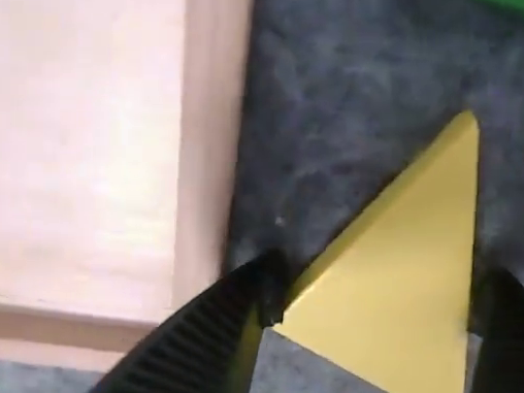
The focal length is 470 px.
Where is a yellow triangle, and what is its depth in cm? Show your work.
Pixel: (380, 305)
Opposite edges: (316, 260), (470, 270)
Span in pixels = √((470 - 316)² + (270 - 260)²) = 154 px
Physical span ≈ 3.5 cm
Depth = focal length · physical span / span in pixels = 470 · 3.5 / 154 = 10.7 cm
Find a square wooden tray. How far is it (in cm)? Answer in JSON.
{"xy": [111, 50], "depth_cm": 8.7}
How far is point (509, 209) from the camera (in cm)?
10.7
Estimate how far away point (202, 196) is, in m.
0.096
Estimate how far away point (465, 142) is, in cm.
9.3
